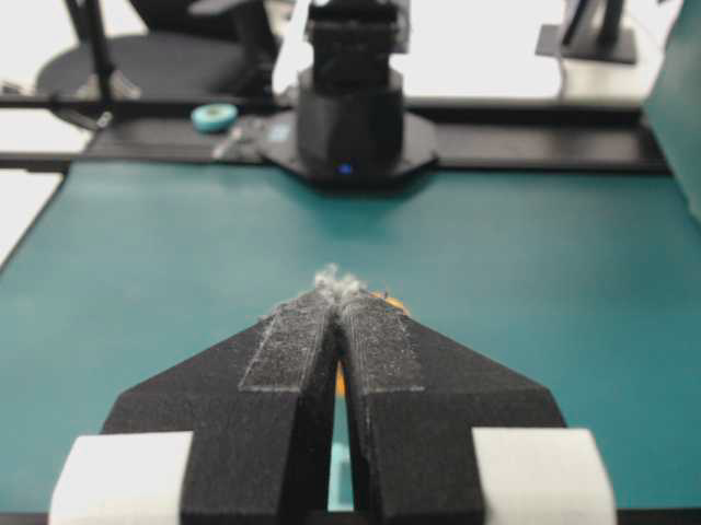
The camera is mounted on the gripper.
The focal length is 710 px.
**I'm trying to tell which is farther from the camera, the spot at [46, 294] or the spot at [128, 137].**
the spot at [128, 137]

**I'm trying to tell which is farther from the camera, the spot at [245, 171] or the spot at [490, 255].**
the spot at [245, 171]

**I'm trying to tell which is farther from the camera, the spot at [170, 347] or the spot at [565, 266].**
the spot at [565, 266]

**I want to know how far the spot at [678, 308] is from the camera.**
around 562 mm

**What distance separates the spot at [245, 171] from the spot at [678, 308]?**
around 434 mm

